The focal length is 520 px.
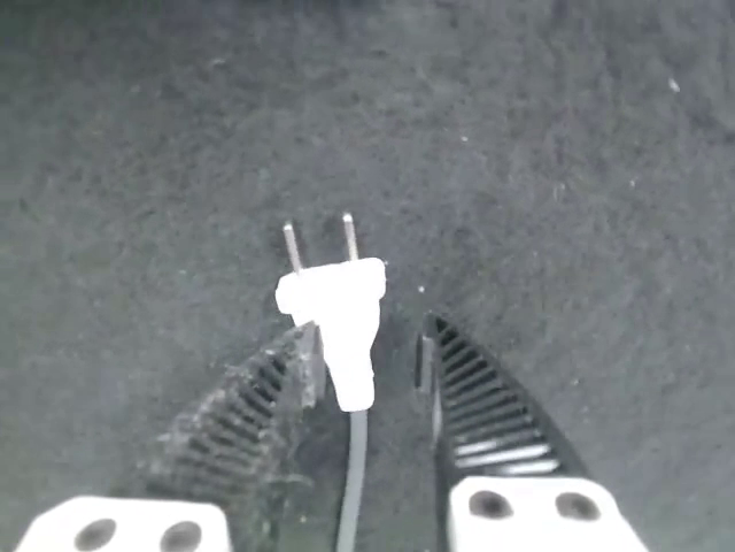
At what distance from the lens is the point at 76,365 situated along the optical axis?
0.119m

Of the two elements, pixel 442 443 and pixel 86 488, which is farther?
pixel 86 488

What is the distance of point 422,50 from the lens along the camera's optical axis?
0.110 m

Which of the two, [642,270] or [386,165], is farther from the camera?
[642,270]

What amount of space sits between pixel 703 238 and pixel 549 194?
49 millimetres

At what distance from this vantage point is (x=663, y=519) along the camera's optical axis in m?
0.179

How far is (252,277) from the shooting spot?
0.393 ft

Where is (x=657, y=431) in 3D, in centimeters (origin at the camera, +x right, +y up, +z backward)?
(9.2, -5.1, -16.3)

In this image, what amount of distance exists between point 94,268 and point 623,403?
0.147m

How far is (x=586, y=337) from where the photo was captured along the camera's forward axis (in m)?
0.144

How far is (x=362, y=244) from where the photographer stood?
12.2 centimetres

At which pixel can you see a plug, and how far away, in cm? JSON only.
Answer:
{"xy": [333, 305], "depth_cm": 11.9}

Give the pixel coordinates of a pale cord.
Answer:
[353, 472]

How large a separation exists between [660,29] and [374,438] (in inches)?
4.77

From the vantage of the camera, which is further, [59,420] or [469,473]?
[59,420]

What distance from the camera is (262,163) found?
111 millimetres

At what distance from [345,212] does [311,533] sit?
9.4 cm

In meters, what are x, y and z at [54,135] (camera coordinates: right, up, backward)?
(-0.060, 0.026, -0.102)

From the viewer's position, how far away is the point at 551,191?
12.7 centimetres
